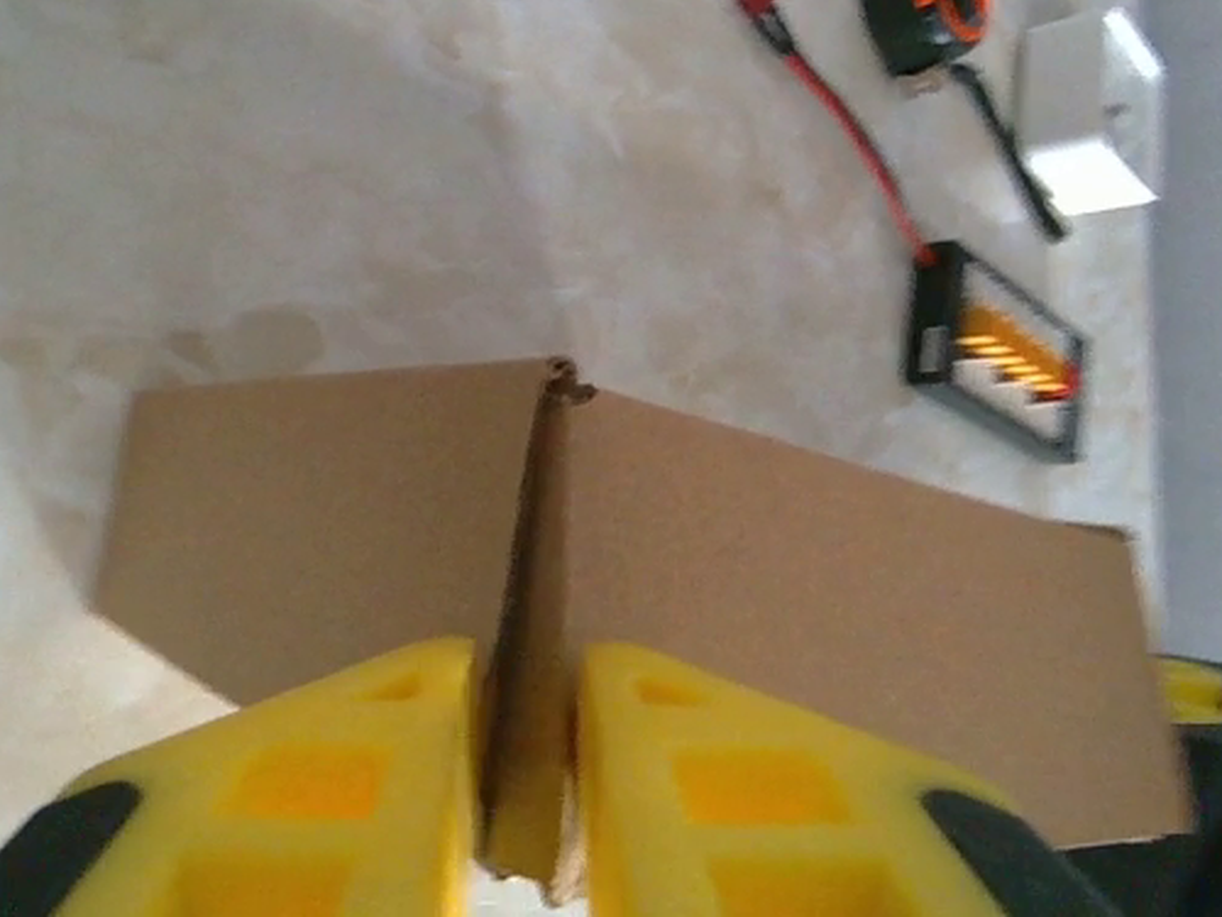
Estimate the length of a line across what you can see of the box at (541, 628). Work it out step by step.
True size ≈ 17.8 cm
Endpoints: (166, 657), (1134, 583)
Size in pixels = √((1134 − 166)² + (657 − 583)²) = 971 px
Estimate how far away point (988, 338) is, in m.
0.42
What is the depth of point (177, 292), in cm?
22.8
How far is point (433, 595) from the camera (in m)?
0.11
